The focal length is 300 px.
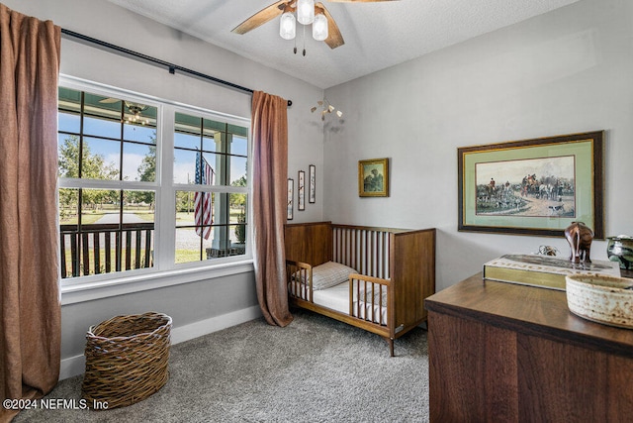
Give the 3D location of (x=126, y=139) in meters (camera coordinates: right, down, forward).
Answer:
(-1.57, -0.60, 2.52)

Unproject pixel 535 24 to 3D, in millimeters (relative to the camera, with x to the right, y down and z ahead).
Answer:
(1773, -1513, 2465)

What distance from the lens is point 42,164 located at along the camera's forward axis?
1.94m

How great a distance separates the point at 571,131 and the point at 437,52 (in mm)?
1391

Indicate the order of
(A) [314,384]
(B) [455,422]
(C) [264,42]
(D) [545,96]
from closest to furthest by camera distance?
1. (B) [455,422]
2. (A) [314,384]
3. (D) [545,96]
4. (C) [264,42]

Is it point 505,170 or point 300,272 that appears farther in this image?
point 300,272

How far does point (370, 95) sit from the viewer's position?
138 inches

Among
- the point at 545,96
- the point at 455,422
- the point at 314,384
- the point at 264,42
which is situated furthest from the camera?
the point at 264,42

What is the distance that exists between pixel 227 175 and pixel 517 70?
2792 millimetres

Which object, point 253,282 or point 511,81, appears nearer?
point 511,81

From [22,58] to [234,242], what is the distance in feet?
6.86

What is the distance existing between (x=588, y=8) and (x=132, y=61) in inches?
138

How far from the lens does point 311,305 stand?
3047mm

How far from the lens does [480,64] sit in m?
2.75

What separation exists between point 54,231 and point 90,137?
80 cm

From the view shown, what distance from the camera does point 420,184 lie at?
3.12 m

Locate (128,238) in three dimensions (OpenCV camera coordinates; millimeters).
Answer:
(-1582, 224, 2557)

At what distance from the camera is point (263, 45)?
2932 millimetres

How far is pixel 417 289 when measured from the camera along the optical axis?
8.94 feet

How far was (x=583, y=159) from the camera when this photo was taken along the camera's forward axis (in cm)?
225

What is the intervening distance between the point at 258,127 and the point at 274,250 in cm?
128

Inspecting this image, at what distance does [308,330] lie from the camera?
2934 millimetres

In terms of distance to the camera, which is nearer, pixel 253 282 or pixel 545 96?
pixel 545 96
